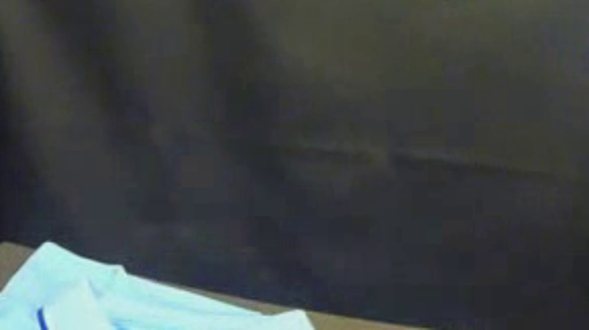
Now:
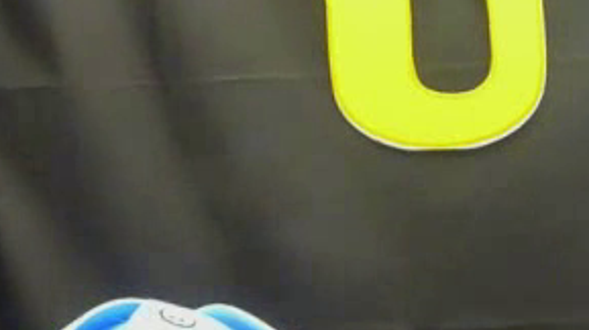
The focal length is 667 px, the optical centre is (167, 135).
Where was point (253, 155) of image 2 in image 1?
out of view
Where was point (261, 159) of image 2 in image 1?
out of view
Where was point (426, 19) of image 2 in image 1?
out of view
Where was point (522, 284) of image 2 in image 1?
[489, 122]
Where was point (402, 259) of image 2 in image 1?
[380, 85]
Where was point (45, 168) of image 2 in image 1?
out of view
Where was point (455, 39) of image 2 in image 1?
out of view
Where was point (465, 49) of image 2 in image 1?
out of view
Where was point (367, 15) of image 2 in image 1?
out of view
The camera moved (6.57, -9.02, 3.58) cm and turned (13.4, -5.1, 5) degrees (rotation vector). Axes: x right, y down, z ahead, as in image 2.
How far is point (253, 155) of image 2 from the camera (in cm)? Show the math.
In image 1: out of view, so can't triangulate
Depth by eye ≈ 86.8 cm
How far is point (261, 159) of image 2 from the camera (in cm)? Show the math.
In image 1: out of view, so can't triangulate
Depth by eye ≈ 86.6 cm
